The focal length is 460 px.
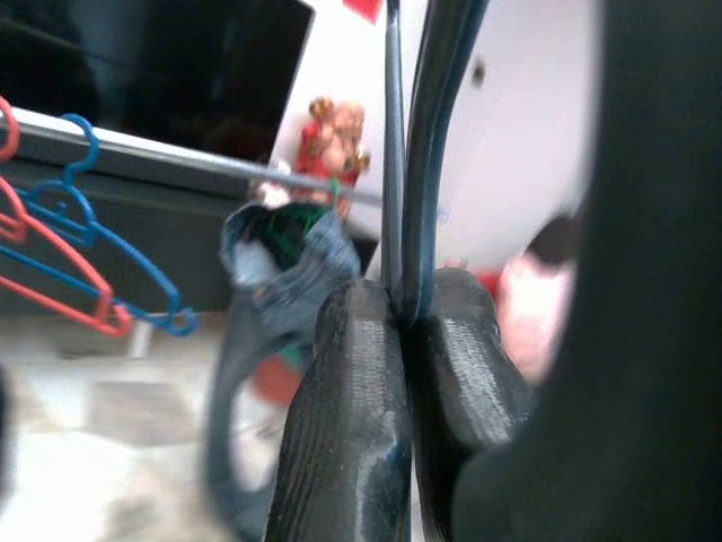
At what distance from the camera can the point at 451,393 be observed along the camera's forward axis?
65 mm

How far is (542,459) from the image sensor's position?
0.208ft

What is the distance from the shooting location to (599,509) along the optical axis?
0.181 ft

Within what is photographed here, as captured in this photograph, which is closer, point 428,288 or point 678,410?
point 678,410

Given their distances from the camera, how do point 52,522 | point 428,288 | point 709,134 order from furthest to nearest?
point 52,522 > point 428,288 > point 709,134

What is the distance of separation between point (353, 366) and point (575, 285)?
0.107 ft

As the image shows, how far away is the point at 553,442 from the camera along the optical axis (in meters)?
0.062

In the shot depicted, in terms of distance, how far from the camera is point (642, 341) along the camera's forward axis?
5.2 centimetres

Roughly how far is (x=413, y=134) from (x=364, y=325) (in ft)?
0.100

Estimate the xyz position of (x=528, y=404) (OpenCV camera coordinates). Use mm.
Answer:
(27, 23, 72)

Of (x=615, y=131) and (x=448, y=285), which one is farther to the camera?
(x=448, y=285)

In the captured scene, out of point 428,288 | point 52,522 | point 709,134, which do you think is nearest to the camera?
point 709,134

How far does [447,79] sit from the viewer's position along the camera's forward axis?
0.065m

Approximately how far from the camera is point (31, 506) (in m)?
0.886

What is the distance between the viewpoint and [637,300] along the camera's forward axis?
2.04 inches

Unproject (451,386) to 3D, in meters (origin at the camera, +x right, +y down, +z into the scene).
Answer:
(0.013, 0.018, 0.065)

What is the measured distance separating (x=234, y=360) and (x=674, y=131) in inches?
36.73

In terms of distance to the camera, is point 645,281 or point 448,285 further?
point 448,285

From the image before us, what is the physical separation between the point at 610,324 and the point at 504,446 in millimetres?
26

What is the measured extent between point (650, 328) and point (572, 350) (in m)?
0.012

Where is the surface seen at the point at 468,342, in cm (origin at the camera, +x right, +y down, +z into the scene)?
(1.6, 1.2, 6.7)

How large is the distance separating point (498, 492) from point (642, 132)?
0.053m

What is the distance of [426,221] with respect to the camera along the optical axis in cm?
7.3
